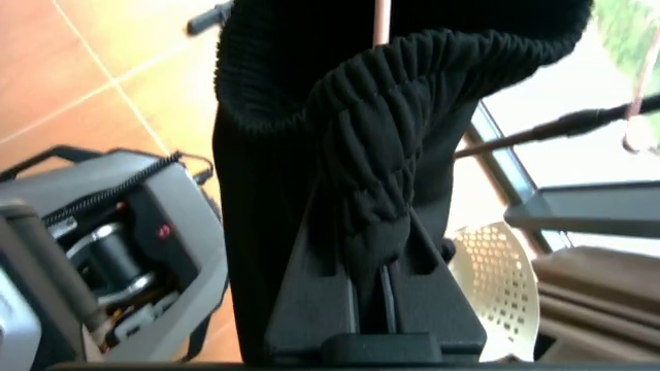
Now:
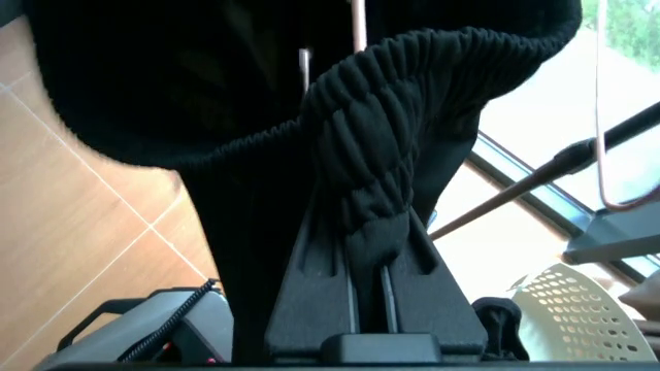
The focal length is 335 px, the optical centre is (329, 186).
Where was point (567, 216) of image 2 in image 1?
[515, 186]
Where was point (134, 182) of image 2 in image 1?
[101, 26]
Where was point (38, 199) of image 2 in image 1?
out of view
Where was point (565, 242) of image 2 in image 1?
[505, 207]
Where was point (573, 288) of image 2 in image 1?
[501, 244]
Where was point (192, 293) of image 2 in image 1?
[155, 160]
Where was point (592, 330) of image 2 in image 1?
[500, 279]
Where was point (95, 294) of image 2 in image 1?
[44, 135]
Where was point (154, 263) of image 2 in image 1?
[113, 121]
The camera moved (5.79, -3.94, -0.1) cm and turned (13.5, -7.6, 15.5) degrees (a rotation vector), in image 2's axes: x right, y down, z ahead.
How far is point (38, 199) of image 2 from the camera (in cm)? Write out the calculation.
Match in image 1: out of view, so can't triangulate
Depth by eye ~ 112.2 cm
